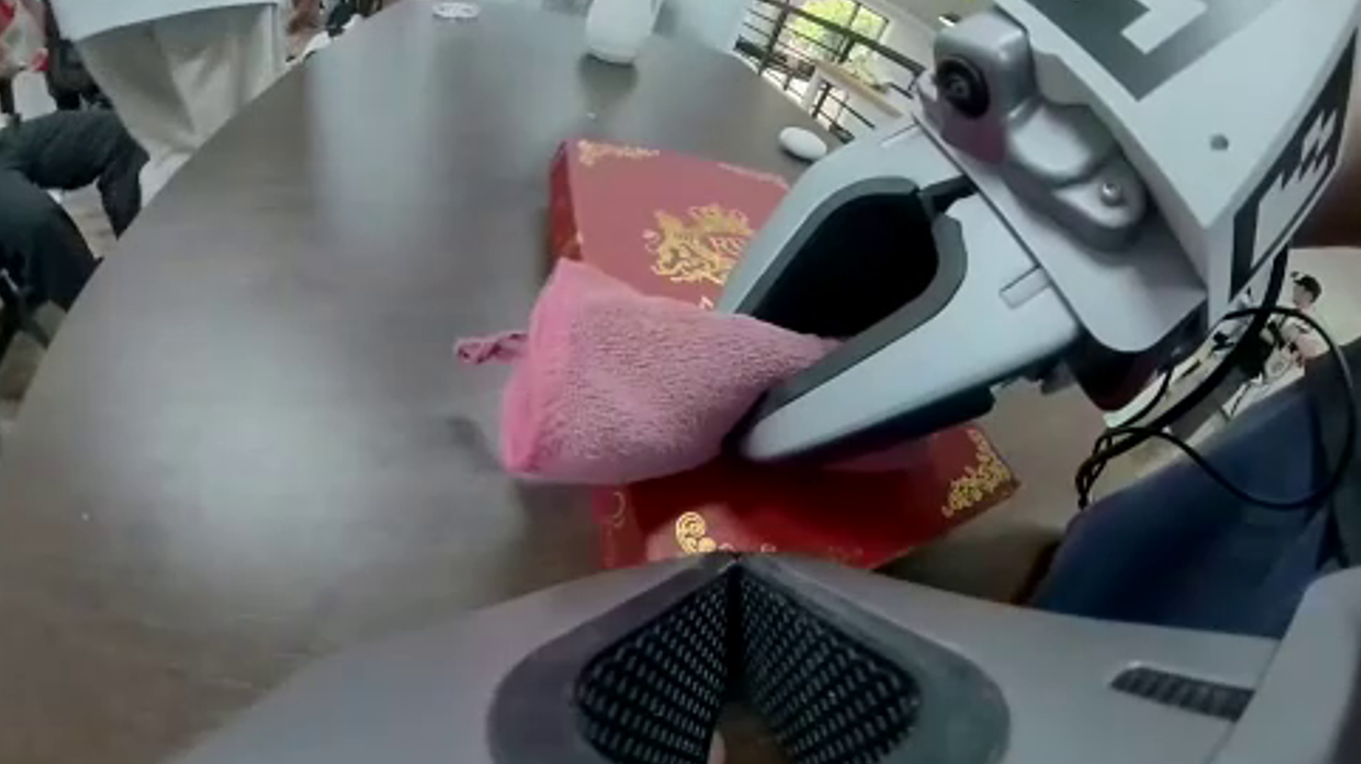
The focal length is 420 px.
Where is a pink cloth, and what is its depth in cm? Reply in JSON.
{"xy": [626, 386], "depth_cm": 11.6}
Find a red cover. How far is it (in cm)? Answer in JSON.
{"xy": [666, 219], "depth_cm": 22.4}
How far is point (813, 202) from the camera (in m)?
0.14
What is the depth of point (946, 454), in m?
0.18
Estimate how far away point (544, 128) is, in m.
0.35
